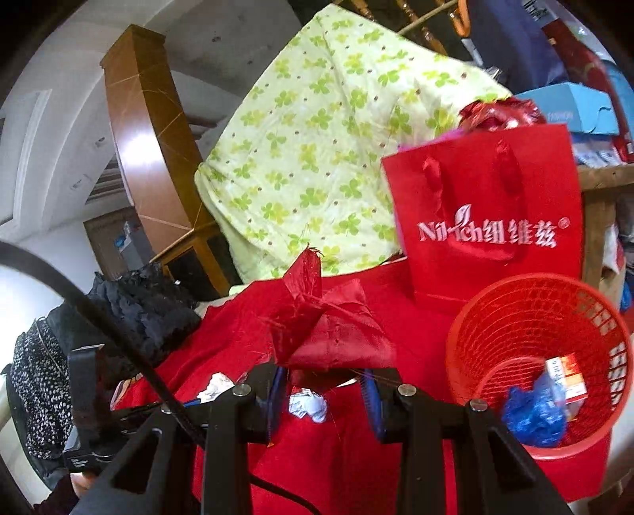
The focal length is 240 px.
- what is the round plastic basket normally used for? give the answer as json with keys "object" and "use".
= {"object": "plastic basket", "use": "holding or carrying small items"}
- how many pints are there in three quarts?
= there are six pints in three quarts.
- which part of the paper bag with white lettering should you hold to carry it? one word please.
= handles
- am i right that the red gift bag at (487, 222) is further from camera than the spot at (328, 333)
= yes
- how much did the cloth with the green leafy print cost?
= i can't tell what the cloth cost from a photo.
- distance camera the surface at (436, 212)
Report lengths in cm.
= 36.6
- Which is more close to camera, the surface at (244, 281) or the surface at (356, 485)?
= surface at (356, 485)
